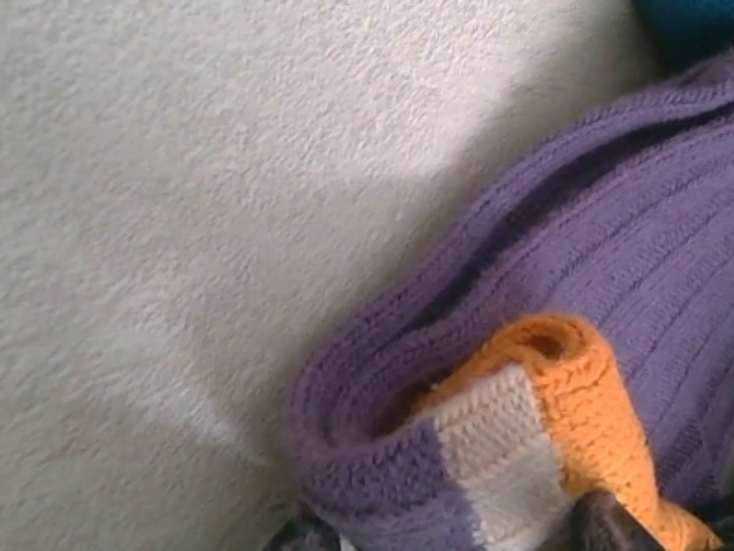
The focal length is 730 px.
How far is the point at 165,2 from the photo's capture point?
3.08 inches

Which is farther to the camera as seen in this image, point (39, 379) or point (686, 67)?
point (686, 67)

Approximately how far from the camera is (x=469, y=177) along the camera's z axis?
0.347ft

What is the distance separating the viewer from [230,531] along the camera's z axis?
0.091 m

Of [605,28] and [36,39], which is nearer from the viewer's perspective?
[36,39]

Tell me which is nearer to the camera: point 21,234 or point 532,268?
point 21,234

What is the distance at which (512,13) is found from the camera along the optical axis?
0.106 metres

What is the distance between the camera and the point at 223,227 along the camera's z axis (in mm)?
85

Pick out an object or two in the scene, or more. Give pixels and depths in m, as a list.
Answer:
- orange cuff (571, 379): 0.082 m

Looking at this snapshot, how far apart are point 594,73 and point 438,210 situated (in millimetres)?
40

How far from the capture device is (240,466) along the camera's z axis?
9.0cm

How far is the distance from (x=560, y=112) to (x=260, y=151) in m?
0.054

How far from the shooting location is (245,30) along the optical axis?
8.4 centimetres

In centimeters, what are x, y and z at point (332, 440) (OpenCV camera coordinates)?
(-0.4, 1.9, 8.6)

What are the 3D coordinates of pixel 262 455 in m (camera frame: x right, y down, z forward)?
(-0.013, 0.022, 0.092)

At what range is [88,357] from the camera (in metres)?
0.079

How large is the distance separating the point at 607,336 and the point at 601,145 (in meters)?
0.030

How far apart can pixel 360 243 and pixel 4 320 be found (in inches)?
1.65
